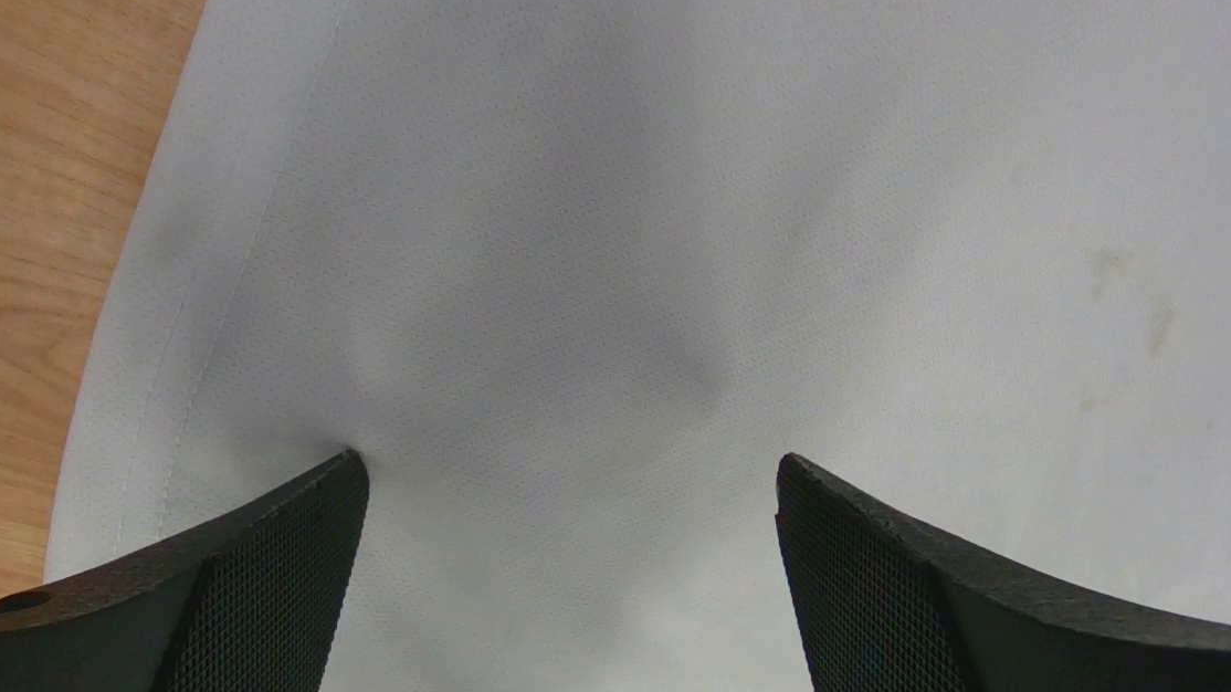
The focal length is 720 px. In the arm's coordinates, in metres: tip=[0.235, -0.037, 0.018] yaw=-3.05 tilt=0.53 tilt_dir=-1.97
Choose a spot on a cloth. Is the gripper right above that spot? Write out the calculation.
Cloth: pixel (592, 237)
Where the gripper would land: (549, 437)
Gap right in the picture ≈ 0.009 m
Gap up in the picture ≈ 0.045 m
Picture right, in the arm's axes = (cos(yaw), sin(yaw)) = (cos(-3.05), sin(-3.05)) = (-0.996, -0.091)
Picture up, in the arm's axes = (-sin(yaw), cos(yaw)) = (0.091, -0.996)
Move = gap right · picture right + gap up · picture up = 0.009 · (-0.996, -0.091) + 0.045 · (0.091, -0.996) = (-0.005, -0.046) m
Target = tip + move = (0.235, -0.037) + (-0.005, -0.046) = (0.230, -0.083) m
Length of the move = √((-0.005)² + (-0.046)²) = 0.046 m
Lined up (within 0.02 m)? 0.046 ≥ 0.02, so no
